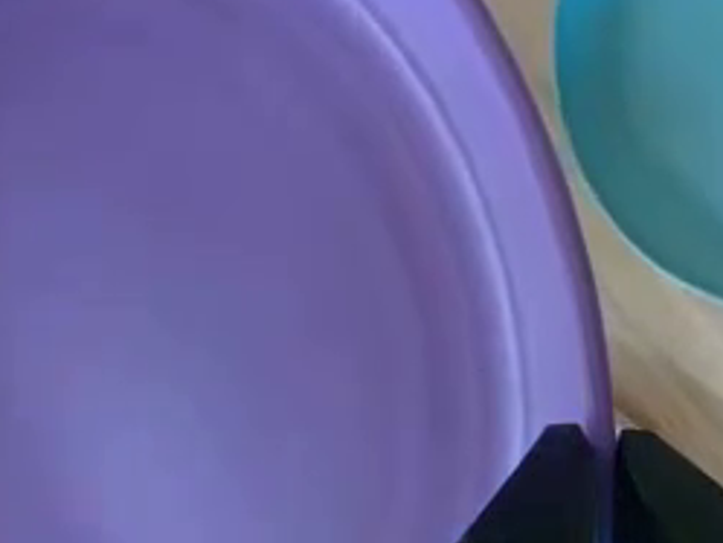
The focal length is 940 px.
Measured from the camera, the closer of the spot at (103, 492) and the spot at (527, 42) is the spot at (103, 492).
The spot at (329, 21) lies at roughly 0.130 m from the camera.
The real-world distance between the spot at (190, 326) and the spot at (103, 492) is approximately 0.039 m.
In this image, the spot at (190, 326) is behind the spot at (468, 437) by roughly 0.034 m.
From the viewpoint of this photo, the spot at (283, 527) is 0.154 m away.
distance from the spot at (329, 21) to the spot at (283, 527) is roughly 0.079 m
